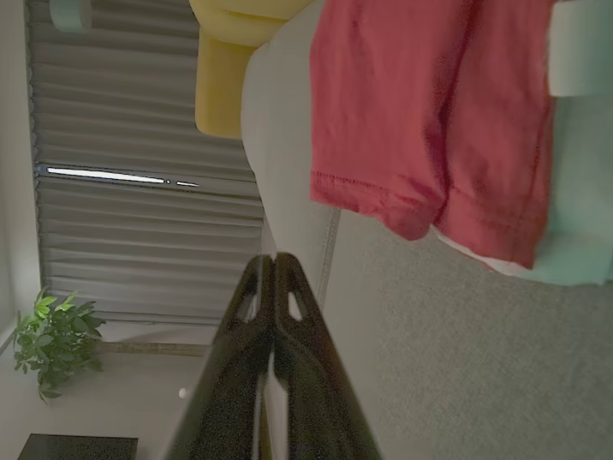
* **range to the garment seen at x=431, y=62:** 15.1 cm
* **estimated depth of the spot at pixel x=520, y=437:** 16.1 cm
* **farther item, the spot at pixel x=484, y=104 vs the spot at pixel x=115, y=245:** the spot at pixel x=115, y=245
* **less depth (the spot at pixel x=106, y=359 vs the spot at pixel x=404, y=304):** the spot at pixel x=404, y=304
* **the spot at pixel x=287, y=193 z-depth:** 74.7 cm
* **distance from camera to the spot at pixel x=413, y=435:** 22.8 cm
